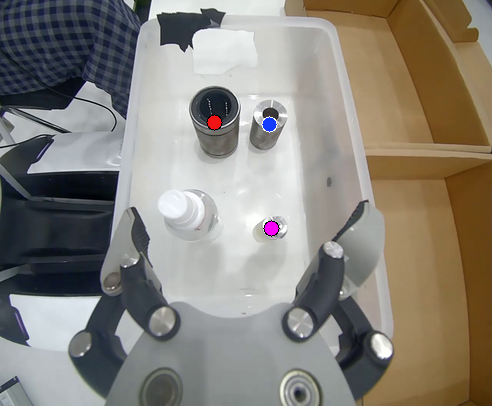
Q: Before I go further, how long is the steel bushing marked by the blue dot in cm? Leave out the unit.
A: 6.1
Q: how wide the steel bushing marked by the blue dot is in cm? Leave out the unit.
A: 3.6
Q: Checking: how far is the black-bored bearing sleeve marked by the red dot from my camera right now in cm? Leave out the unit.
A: 18.0
